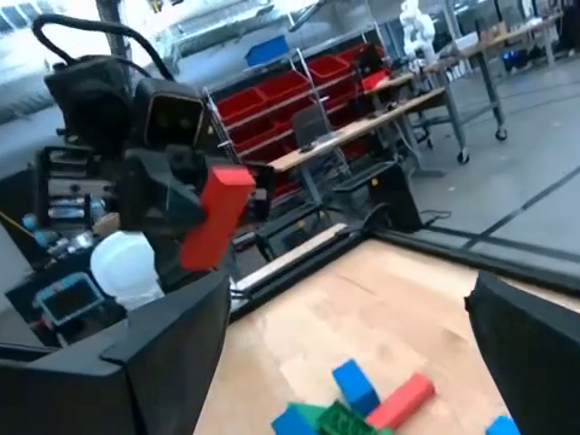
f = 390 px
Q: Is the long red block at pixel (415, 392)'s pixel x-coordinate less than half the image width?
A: No
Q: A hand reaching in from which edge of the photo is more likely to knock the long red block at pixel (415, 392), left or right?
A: Right
